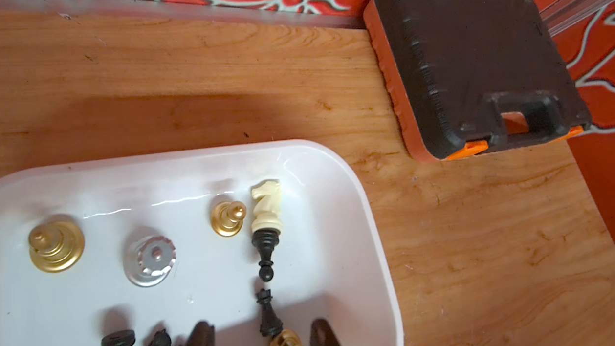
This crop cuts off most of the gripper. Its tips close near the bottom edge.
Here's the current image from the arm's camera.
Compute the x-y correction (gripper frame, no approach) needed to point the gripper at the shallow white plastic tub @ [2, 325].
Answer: Aligning the claw with the shallow white plastic tub @ [2, 325] in gripper coordinates takes 0.149 metres left and 0.082 metres down.
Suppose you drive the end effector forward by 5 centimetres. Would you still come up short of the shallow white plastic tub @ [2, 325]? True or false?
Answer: True.
